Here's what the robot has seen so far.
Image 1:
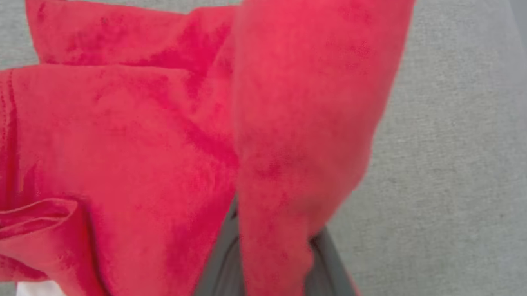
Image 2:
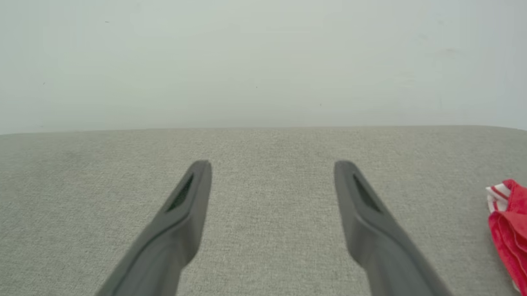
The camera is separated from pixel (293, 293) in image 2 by 25.1 centimeters.
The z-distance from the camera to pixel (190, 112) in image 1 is 15.5 centimeters.
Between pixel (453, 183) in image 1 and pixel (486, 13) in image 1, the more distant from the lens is pixel (486, 13) in image 1.
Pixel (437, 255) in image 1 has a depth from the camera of 18.7 centimeters.
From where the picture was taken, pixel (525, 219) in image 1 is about 19.3 centimeters away.
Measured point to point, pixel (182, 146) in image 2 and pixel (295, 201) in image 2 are 21.6 centimeters apart.
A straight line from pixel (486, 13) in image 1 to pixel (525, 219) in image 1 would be 15.1 centimeters long.
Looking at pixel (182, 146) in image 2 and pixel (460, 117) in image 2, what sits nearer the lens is pixel (182, 146) in image 2.
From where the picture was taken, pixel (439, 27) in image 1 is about 22.2 centimeters away.
